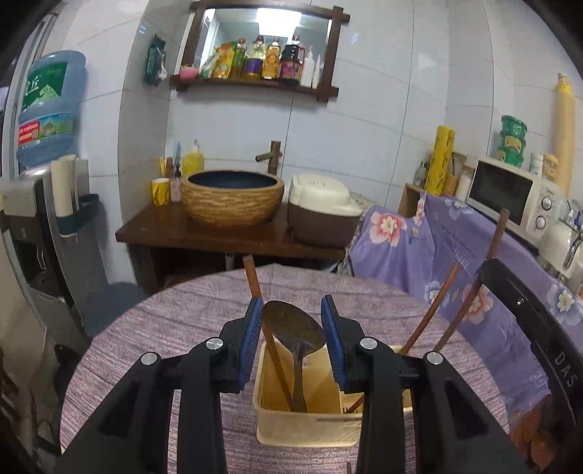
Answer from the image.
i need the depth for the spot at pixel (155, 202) Looks like 822 mm.
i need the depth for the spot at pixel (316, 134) Looks like 955 mm.
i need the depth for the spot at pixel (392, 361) Looks like 64 mm.
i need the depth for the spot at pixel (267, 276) Looks like 509 mm.
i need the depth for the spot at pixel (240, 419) Looks like 220 mm.
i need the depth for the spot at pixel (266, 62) Looks like 703 mm.
